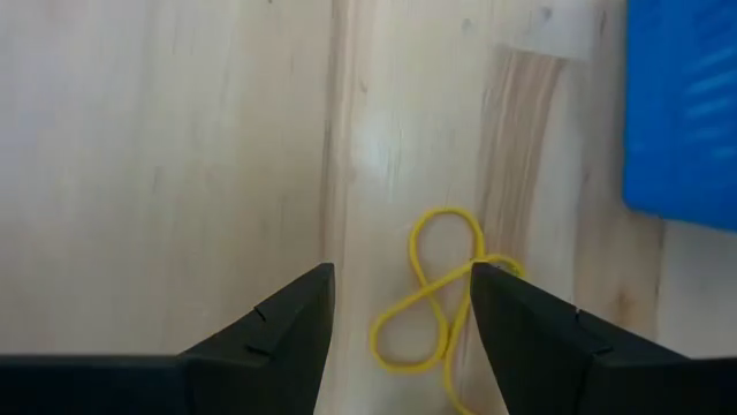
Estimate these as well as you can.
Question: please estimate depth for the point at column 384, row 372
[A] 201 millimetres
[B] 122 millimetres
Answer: [B] 122 millimetres

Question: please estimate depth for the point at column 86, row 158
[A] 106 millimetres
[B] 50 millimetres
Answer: [A] 106 millimetres

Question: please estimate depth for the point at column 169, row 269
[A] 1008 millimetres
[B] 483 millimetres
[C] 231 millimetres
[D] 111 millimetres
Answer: [D] 111 millimetres

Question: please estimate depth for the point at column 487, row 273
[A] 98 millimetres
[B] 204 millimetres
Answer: [A] 98 millimetres

